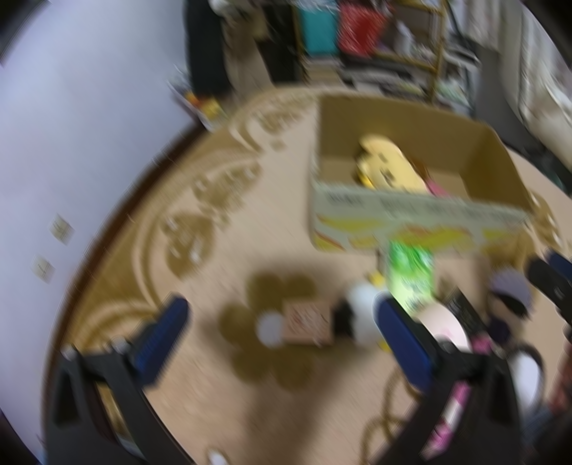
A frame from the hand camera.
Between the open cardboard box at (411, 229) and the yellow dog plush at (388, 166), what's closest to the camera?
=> The open cardboard box.
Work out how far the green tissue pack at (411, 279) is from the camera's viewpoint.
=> 18.3 cm.
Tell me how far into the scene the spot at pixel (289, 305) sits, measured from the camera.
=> 21.2 cm.
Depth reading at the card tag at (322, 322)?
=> 18.3 cm.
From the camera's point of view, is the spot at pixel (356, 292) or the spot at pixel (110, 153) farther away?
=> The spot at pixel (110, 153).
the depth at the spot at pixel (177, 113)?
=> 98.6 cm.
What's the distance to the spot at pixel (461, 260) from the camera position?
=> 21.0 cm.
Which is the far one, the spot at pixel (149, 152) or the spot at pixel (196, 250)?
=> The spot at pixel (149, 152).
